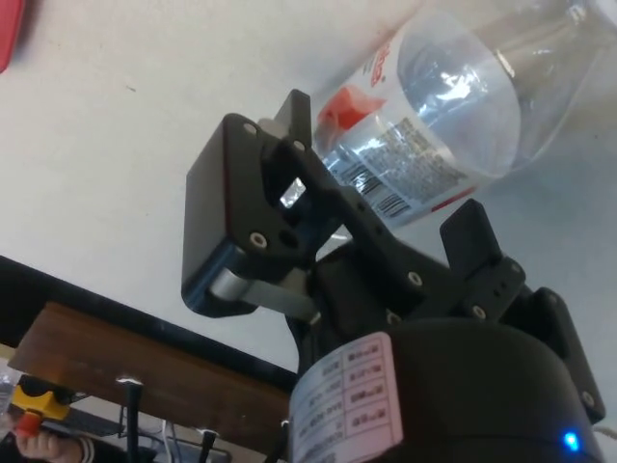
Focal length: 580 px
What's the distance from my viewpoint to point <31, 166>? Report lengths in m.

0.379

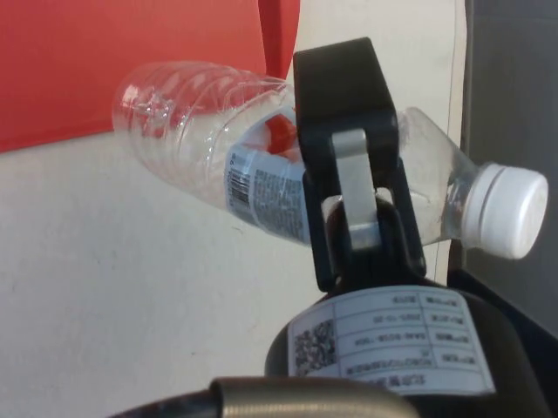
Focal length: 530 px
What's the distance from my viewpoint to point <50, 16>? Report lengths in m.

0.454

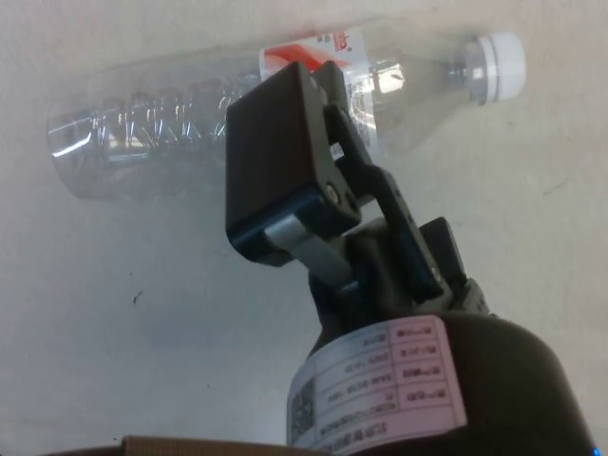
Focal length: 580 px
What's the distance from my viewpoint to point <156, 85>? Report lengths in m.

0.317

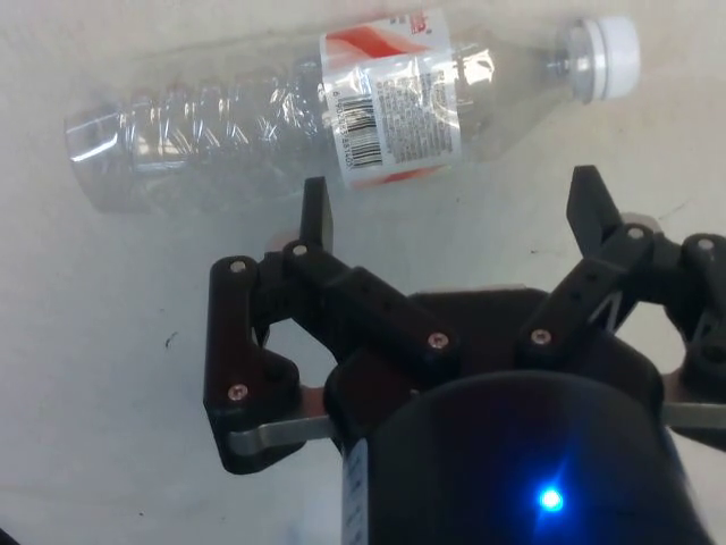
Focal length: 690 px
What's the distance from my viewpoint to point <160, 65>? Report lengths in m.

0.311

